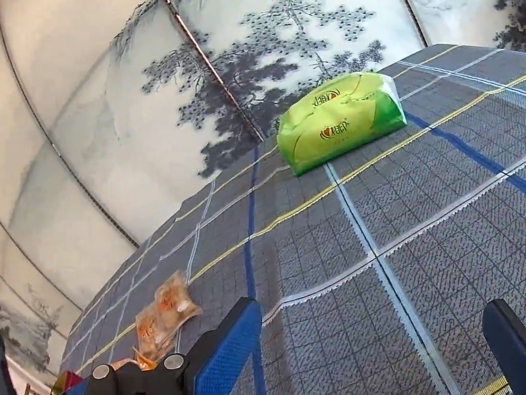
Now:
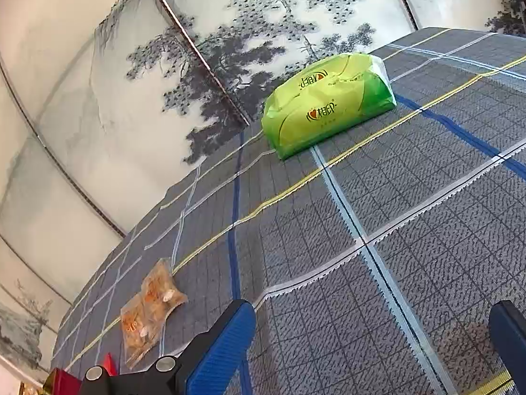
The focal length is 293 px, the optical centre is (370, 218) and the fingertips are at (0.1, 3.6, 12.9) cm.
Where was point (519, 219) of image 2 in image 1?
[521, 233]
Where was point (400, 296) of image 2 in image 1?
[408, 306]
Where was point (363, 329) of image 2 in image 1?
[374, 336]
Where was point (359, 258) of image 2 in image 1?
[371, 271]
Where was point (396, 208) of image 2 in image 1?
[406, 223]
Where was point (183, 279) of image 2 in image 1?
[199, 289]
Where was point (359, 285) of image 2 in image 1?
[370, 295]
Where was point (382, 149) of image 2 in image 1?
[392, 167]
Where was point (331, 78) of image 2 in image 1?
[344, 97]
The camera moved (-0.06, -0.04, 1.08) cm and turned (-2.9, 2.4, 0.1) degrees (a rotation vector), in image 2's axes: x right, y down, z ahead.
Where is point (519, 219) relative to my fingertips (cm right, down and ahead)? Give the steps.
Match in image 1: (521, 233)
Lens distortion: too large to triangulate
Depth by eye ≈ 14.1 cm
Right of the camera ≈ 7.8 cm
Down from the camera ≈ 0.0 cm
Offset = (right, down, depth) − fingertips = (7.8, 0.0, 14.1) − (0.1, 3.6, 12.9) = (7.7, -3.6, 1.2) cm
Would closing now pinch that exact spot? no
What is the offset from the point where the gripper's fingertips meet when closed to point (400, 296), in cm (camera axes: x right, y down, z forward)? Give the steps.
Match in image 1: (408, 306)
Lens distortion: small
Without the rotation = (408, 306) rotated by (2.9, -2.4, -0.1) degrees = (395, 290)
Shift in y = 290 − 296 = -6 px, too small to triangulate
Depth by eye ≈ 14.2 cm
Right of the camera = (x − centre x) × depth / focal length = (400 − 370) × 14.2 / 293 = 1.5 cm
Down from the camera = (y − centre y) × depth / focal length = (296 − 218) × 14.2 / 293 = 3.8 cm
Offset = (right, down, depth) − fingertips = (1.5, 3.8, 14.2) − (0.1, 3.6, 12.9) = (1.4, 0.2, 1.3) cm
Would closing now pinch that exact spot? maybe
